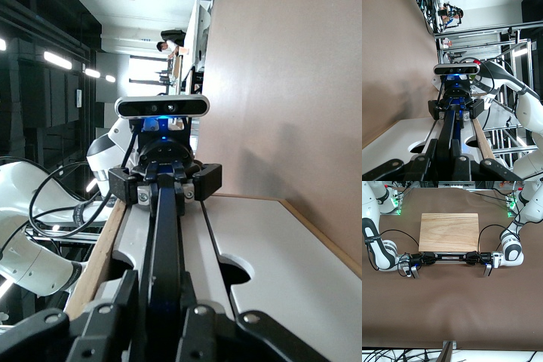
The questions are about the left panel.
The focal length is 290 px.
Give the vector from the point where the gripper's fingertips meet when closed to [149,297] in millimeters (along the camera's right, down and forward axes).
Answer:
(-3, -8, -33)

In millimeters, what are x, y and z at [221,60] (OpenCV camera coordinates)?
(125, -377, 908)

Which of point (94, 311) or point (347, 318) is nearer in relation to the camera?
point (94, 311)

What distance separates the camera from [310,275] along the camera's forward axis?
203mm

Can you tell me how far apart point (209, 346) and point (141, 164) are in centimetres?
26.5

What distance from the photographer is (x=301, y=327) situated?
0.504 feet

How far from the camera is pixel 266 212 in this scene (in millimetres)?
317

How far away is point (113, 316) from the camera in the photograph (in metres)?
0.11

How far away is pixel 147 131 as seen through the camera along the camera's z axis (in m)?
0.35

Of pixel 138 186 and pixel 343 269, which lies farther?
pixel 138 186

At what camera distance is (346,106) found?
261 mm

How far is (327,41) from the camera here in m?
0.30

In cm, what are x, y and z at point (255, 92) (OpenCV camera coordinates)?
(13.6, -16.3, 53.5)

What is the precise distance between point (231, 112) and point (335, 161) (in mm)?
460

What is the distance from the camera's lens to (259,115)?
1.644ft

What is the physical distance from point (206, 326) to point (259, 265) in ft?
0.37

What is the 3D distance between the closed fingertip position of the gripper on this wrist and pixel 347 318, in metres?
0.11

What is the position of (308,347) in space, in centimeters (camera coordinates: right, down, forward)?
(4.2, 5.5, 9.5)

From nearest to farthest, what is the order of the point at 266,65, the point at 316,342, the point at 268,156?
the point at 316,342 → the point at 268,156 → the point at 266,65

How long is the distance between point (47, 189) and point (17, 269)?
10.60 inches

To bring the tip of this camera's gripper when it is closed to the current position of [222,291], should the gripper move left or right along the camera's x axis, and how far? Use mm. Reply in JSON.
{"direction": "right", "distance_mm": 37}

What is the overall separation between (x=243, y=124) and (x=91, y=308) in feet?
1.69

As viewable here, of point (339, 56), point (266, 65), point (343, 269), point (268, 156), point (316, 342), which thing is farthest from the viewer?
point (266, 65)

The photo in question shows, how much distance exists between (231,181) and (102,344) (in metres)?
0.59

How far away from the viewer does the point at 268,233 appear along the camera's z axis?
10.41 inches

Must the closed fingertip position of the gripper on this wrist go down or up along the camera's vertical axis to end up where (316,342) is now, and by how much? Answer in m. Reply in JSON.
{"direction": "down", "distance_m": 0.020}

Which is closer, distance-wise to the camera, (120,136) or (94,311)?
(94,311)
